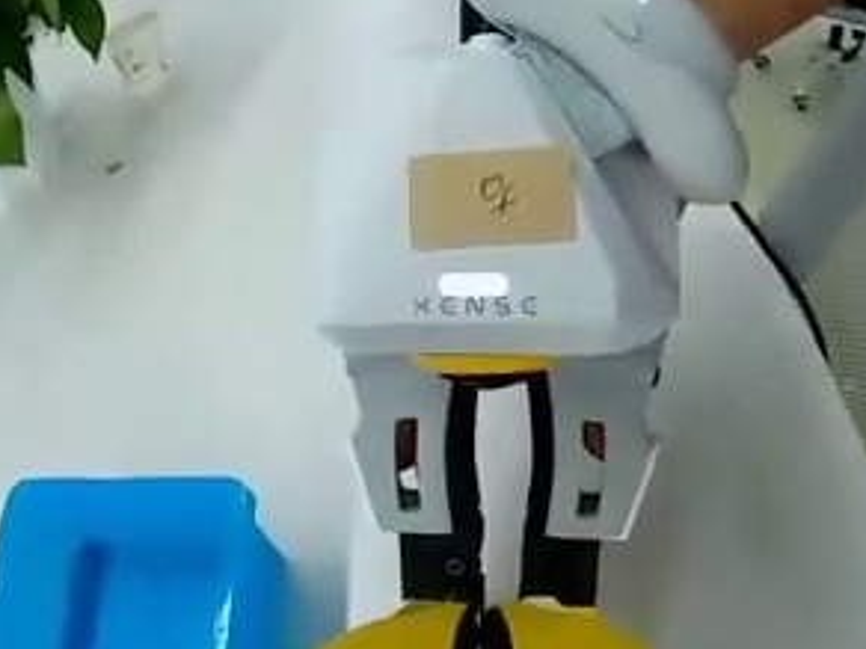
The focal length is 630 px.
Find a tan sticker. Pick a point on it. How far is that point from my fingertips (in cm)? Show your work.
Where the fingertips would meet: pixel (495, 618), depth ~ 11.6 cm
Tan sticker: pixel (470, 200), depth ~ 9.3 cm
Forward = object depth - fingertip depth = 9.3 - 11.6 = -2.3 cm
Right of the fingertips ~ -0.5 cm
Down from the fingertips ~ -7.7 cm
Straight-line distance = sqrt(forward**2 + right**2 + down**2) = sqrt((-2.3)**2 + (-0.5)**2 + (-7.7)**2) = 8.1 cm
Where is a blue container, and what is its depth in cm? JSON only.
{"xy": [131, 614], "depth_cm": 21.8}
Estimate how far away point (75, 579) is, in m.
0.224
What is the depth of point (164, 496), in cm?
20.7
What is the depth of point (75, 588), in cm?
22.2
